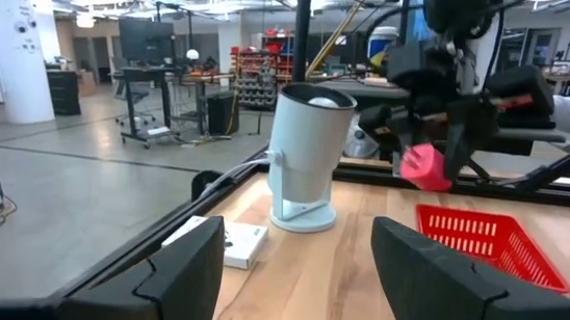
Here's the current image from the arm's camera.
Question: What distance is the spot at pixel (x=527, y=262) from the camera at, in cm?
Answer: About 33.9 centimeters.

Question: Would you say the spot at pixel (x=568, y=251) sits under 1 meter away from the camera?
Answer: yes

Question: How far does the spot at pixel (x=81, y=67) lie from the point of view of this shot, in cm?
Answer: Roughly 519.3 centimeters from the viewpoint.

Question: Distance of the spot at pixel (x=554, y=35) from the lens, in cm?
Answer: 424.1 centimeters or so.

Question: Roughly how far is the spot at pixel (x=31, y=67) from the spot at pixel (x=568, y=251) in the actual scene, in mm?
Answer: Somewhere around 5539 millimeters.

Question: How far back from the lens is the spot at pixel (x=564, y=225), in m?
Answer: That's 0.513 meters.

